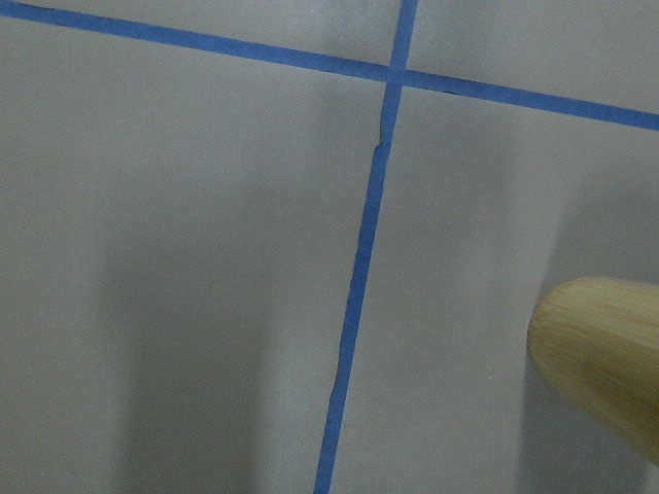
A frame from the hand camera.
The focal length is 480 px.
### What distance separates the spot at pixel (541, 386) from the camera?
310 mm

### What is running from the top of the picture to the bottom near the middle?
It is a thin blue line on the grey surface.

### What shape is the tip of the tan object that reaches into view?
Rounded

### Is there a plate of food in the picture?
No

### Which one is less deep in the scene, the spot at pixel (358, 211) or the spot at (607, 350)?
the spot at (607, 350)

